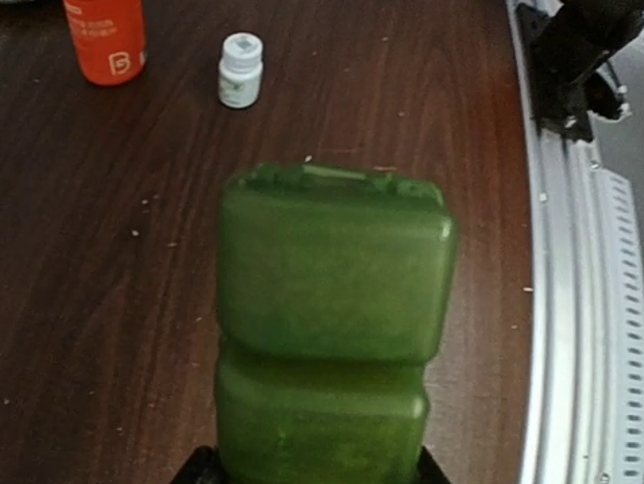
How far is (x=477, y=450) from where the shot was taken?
25.5 centimetres

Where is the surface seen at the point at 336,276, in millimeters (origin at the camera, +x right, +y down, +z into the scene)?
(2, 5, 64)

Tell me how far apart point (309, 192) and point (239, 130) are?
0.26 meters

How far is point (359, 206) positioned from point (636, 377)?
36.1 centimetres

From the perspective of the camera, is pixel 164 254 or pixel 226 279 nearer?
pixel 226 279

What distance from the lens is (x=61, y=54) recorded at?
30.5cm

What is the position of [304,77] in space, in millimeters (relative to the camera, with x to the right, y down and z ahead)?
(-13, -129, 342)

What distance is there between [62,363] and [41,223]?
91 millimetres

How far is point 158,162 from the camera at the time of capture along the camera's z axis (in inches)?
11.25

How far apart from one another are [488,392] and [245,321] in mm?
252

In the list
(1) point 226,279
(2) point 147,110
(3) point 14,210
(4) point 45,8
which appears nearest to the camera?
(1) point 226,279

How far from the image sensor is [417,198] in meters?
0.07

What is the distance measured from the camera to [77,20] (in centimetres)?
24.2

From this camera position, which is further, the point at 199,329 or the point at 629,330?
the point at 629,330

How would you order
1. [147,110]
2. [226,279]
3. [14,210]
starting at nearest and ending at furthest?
1. [226,279]
2. [14,210]
3. [147,110]

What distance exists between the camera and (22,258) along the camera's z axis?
240 mm

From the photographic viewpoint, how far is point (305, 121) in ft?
1.06

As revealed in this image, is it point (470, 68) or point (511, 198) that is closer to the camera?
point (511, 198)

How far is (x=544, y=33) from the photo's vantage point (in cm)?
39.5

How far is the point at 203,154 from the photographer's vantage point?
29.5 centimetres

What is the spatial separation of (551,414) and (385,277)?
282 mm

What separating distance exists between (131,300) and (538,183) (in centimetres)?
32.2

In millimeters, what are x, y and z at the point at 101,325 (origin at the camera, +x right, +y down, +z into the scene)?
(-126, 48, 237)
